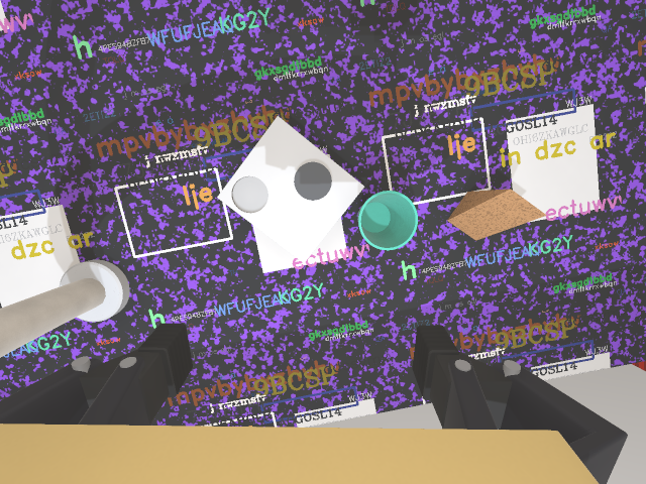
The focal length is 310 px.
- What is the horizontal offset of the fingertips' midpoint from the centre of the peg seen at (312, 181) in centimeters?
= 8.4
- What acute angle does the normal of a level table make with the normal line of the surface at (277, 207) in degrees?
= 0
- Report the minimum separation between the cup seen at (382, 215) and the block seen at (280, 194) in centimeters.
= 1.4
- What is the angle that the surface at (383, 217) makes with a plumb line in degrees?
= 90
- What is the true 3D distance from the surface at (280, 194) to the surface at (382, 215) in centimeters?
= 15.3
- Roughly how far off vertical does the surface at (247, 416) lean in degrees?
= 90
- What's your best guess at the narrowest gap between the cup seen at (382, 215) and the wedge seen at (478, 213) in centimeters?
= 8.4
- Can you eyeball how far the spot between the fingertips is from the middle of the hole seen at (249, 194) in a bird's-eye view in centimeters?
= 10.6
